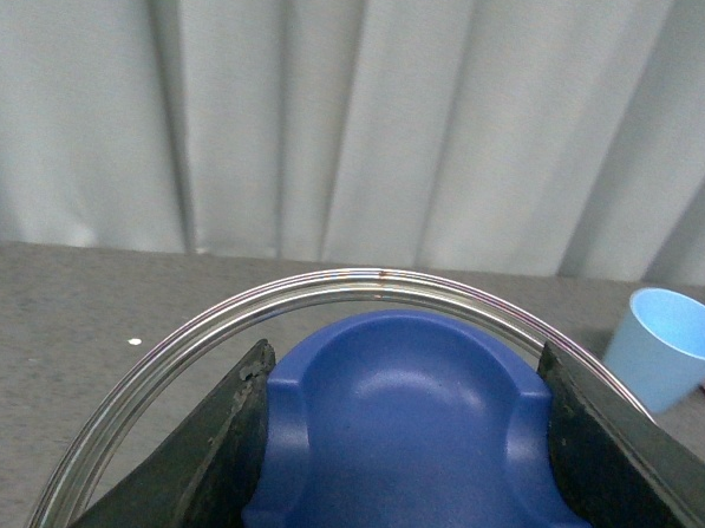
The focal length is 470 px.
Depth comparison between the point at (373, 45) and the point at (274, 137): which is farther?
Answer: My answer is the point at (274, 137).
Nearer to camera: the point at (201, 31), or the point at (92, 483)?
Answer: The point at (92, 483).
What is the distance between the point at (92, 228) and the point at (493, 106), measured point to point?
Answer: It's about 38 centimeters.
Give me the range from the camera to the point at (92, 228).
Answer: It's roughly 45 centimeters from the lens.
distance the point at (373, 45) and the point at (92, 483)
Answer: approx 32 centimeters
For this image, determine the depth of the point at (493, 106).
Answer: About 40 centimeters from the camera.
distance the point at (82, 123) and the point at (201, 31)
Answer: Approximately 13 centimeters.
